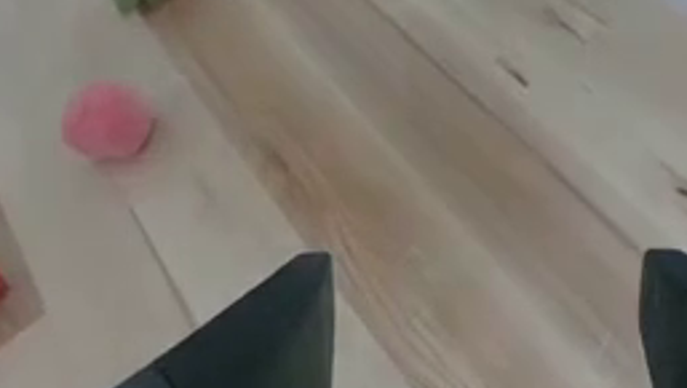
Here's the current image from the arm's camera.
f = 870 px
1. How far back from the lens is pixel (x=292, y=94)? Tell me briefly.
Close to 33.4 cm.
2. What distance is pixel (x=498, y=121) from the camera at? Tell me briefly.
About 29.6 cm from the camera.
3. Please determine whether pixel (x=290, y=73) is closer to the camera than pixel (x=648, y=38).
No
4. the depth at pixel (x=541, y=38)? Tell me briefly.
Roughly 30.8 cm from the viewpoint.
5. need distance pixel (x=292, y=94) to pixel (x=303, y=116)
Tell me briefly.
Straight line: 1.2 cm.
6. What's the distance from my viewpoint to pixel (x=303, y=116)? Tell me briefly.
It's 32.7 cm away.
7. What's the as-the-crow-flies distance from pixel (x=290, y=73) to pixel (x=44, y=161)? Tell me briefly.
10.7 cm
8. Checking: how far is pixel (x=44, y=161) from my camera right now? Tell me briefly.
About 35.9 cm from the camera.
